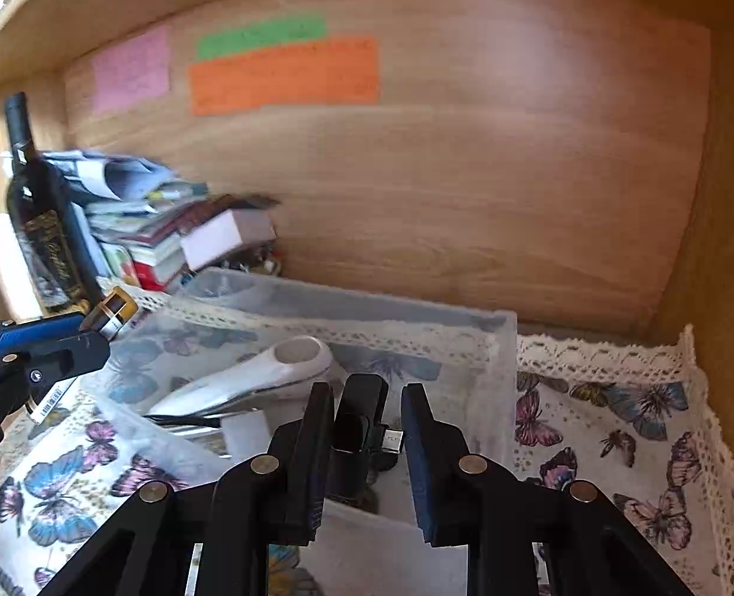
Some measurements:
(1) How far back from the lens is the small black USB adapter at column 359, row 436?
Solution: Looks like 112 mm.
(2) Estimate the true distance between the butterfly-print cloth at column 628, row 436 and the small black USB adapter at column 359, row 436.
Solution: About 240 mm.
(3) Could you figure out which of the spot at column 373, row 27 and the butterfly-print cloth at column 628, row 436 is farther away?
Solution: I think the spot at column 373, row 27.
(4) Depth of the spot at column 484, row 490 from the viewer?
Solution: Estimated at 69 mm.
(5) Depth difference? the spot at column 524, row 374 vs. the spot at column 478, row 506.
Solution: Roughly 211 mm.
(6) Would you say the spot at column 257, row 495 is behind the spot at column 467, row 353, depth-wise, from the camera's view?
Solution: no
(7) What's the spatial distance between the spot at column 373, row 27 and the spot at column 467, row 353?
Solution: About 294 mm apart.
